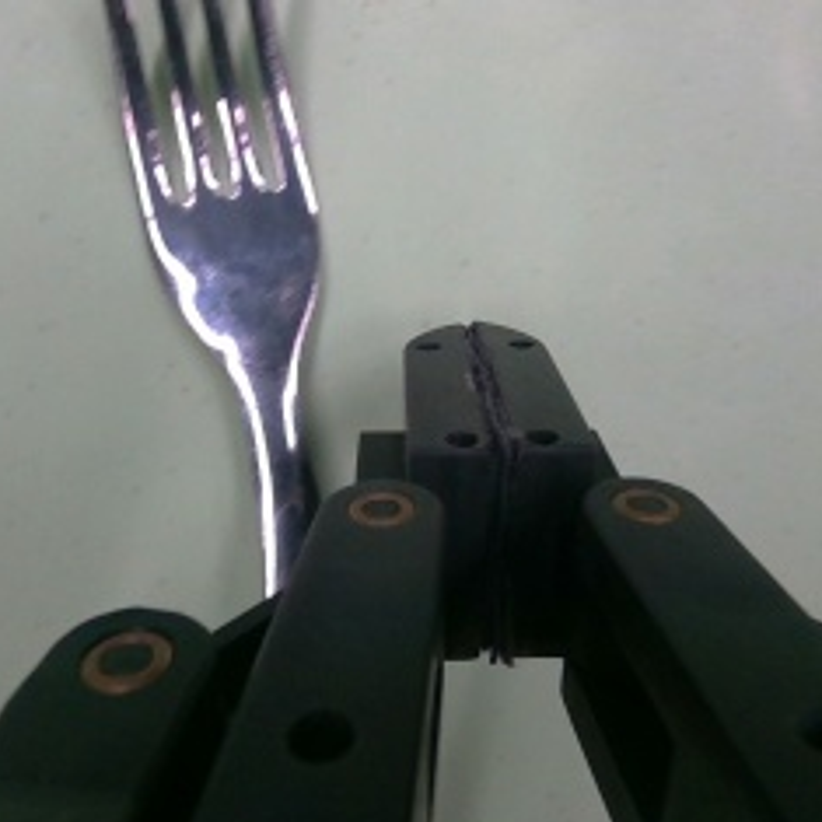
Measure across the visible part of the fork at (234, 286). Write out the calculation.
Physical span ≈ 2.1 cm
Edges: (177, 300), (316, 267)
Apparent span = √((316 - 177)² + (300 - 267)²) = 143 px
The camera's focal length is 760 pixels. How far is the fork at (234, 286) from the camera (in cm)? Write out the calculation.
Depth = focal length × physical span / apparent span = 760 × 2.1 / 143 = 11.2 cm
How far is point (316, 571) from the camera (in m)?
0.065
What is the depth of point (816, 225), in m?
0.127
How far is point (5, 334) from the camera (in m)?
0.105
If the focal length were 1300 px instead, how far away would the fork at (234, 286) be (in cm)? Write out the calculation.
Depth = focal length × physical span / apparent span = 1300 × 2.1 / 143 = 19.1 cm
